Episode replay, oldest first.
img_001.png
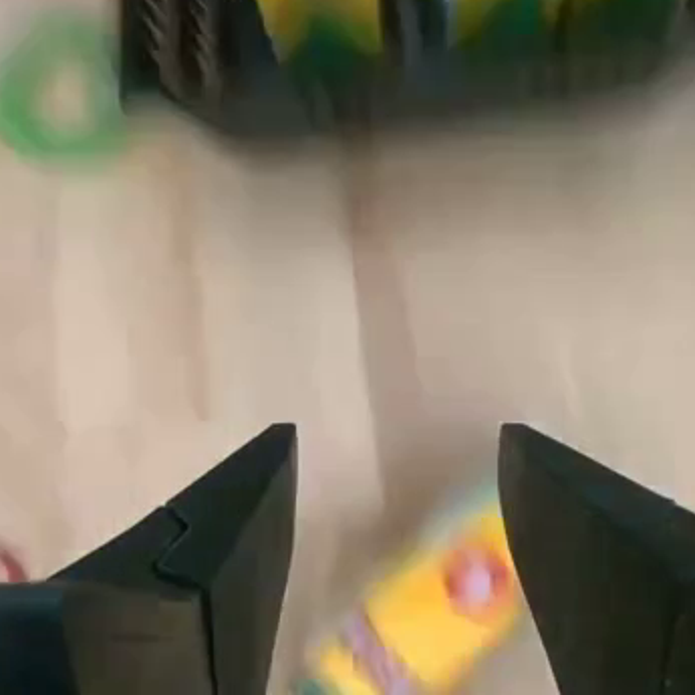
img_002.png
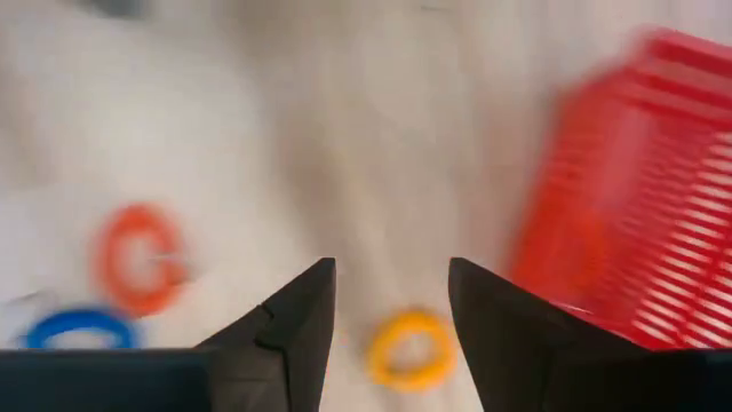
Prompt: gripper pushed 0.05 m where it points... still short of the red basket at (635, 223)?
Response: Yep

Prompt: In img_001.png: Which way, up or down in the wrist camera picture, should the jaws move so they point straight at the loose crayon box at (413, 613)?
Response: Down

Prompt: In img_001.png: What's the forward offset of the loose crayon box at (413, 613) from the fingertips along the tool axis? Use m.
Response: 0.021 m

